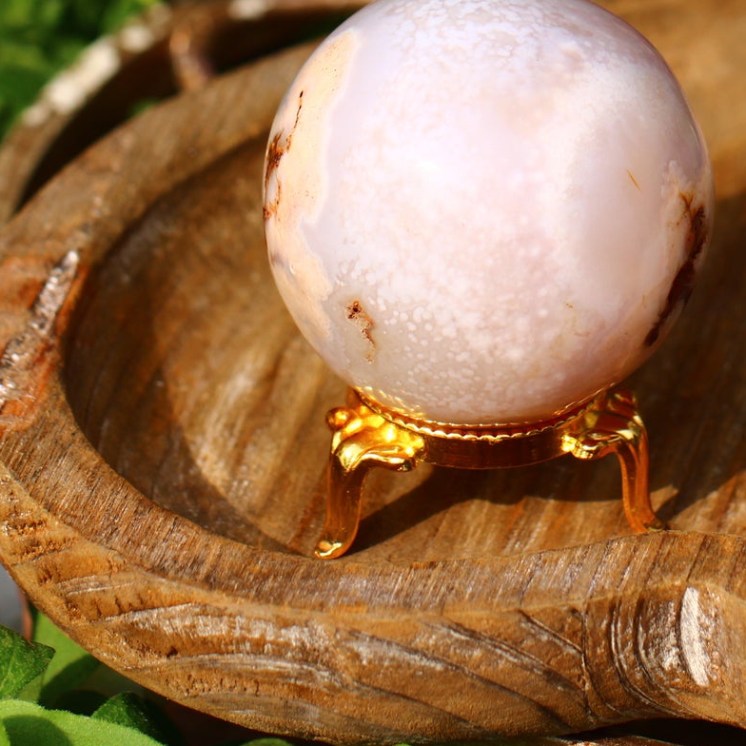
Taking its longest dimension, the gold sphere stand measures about 4.4 cm.
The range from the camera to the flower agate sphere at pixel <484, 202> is 31.2 cm.
